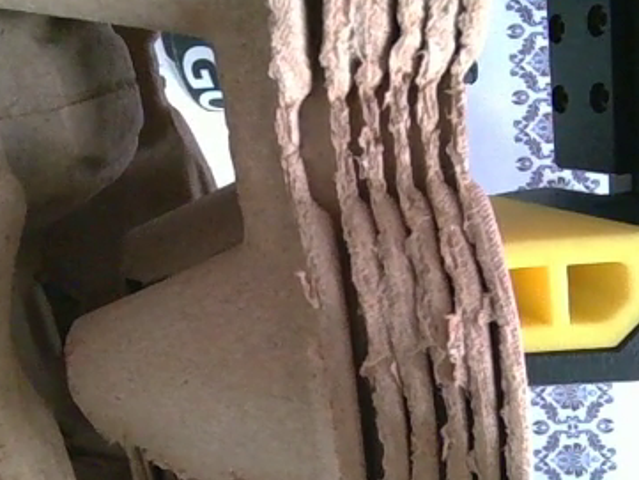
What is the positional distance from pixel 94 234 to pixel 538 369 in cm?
8.4

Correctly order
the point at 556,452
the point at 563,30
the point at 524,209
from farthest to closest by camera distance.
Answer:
the point at 556,452 > the point at 563,30 > the point at 524,209

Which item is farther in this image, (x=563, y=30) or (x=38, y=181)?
(x=563, y=30)

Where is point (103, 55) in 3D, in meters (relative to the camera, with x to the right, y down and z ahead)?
(-0.034, -0.029, 0.111)

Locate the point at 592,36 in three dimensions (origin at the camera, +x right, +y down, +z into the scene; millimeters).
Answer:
(57, -42, 149)

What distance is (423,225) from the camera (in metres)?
0.087

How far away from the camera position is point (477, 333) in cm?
8.4

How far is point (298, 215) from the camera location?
87 millimetres

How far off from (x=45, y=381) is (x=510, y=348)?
0.070 m

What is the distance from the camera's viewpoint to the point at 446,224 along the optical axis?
3.43 inches

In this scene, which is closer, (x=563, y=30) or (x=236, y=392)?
(x=236, y=392)

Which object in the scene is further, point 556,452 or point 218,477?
point 556,452

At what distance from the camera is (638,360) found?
0.114 m

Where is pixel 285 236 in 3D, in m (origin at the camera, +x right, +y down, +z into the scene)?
(-0.004, 0.000, 0.088)

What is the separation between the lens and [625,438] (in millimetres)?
597

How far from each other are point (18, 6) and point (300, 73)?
0.127 feet

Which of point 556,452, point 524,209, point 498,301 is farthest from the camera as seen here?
point 556,452

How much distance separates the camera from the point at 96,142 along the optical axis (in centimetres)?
11.2

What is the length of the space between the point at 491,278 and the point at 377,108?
2.5 cm

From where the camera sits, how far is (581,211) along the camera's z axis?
127 mm

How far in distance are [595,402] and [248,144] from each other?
0.592 m

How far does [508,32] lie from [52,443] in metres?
0.611

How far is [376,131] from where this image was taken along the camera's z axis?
86mm
